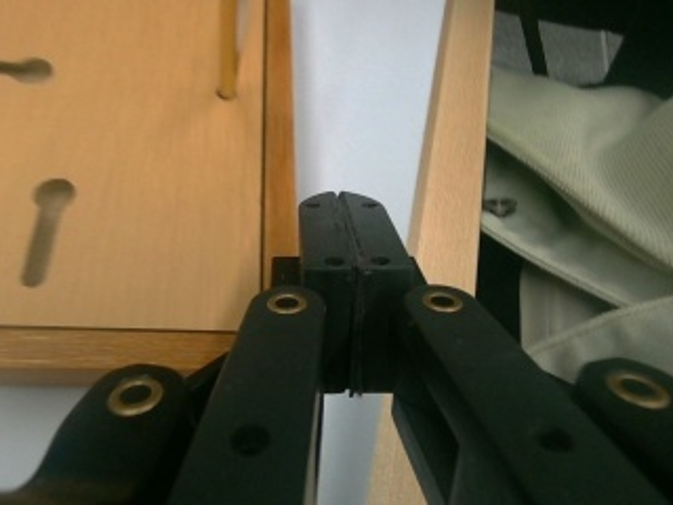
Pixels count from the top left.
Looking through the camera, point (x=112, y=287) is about 0.123 meters away.
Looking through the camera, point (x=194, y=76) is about 0.164 meters away.
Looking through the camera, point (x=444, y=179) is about 0.180 meters away.
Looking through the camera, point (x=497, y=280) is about 0.222 meters away.
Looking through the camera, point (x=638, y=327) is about 0.173 meters away.
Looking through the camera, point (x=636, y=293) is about 0.180 meters away.
